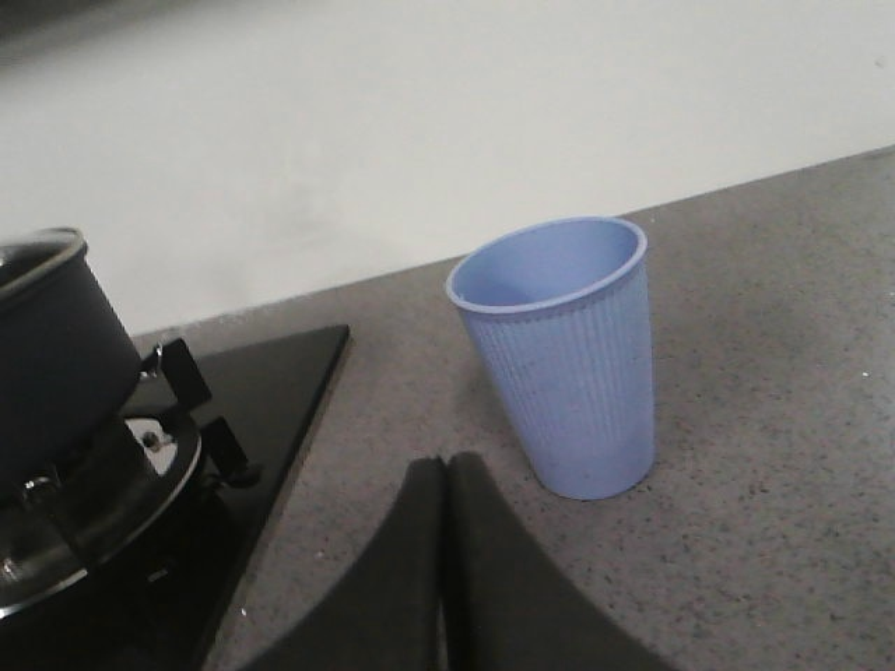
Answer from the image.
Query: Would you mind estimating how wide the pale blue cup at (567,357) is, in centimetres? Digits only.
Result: 7
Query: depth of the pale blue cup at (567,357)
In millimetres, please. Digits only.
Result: 252
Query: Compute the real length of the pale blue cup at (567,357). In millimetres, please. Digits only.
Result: 120
